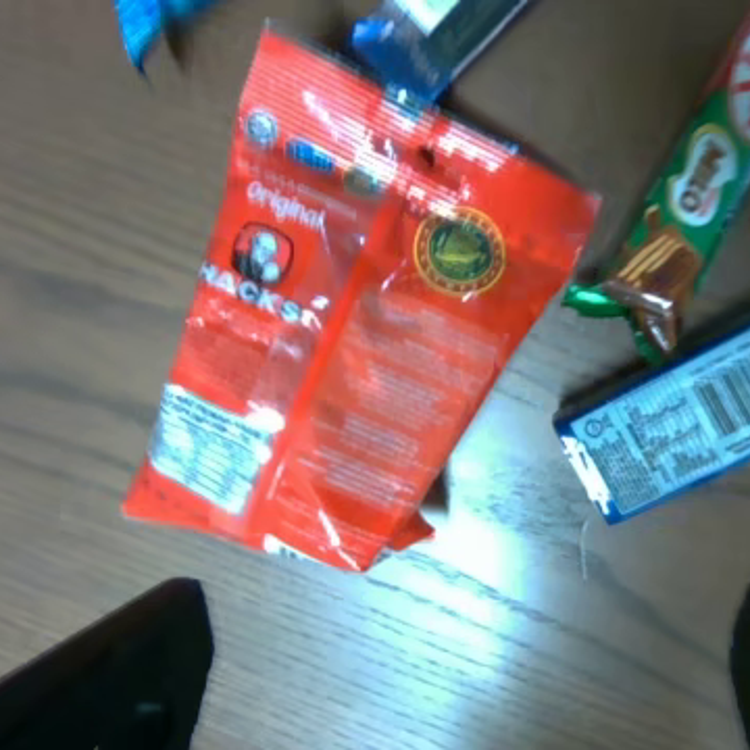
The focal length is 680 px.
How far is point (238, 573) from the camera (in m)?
0.272
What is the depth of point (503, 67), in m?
0.215
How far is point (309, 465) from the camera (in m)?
0.206
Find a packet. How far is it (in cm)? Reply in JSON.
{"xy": [398, 240], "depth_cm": 20.9}
